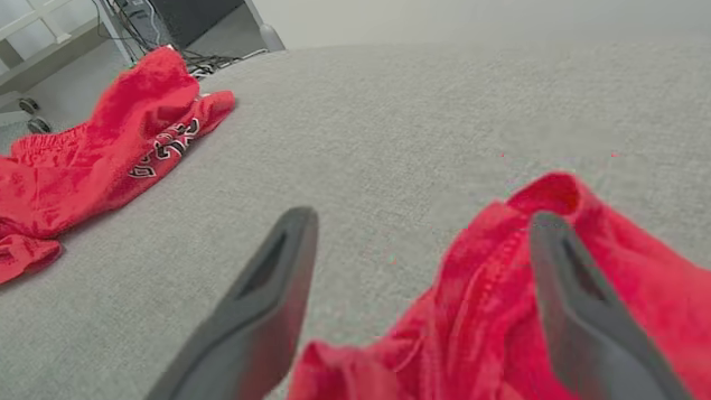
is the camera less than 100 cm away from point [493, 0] yes
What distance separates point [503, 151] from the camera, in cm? The camera is 26 cm from point [503, 151].
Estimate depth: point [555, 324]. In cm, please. That's 8 cm.
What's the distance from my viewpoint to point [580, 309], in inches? Around 3 in.
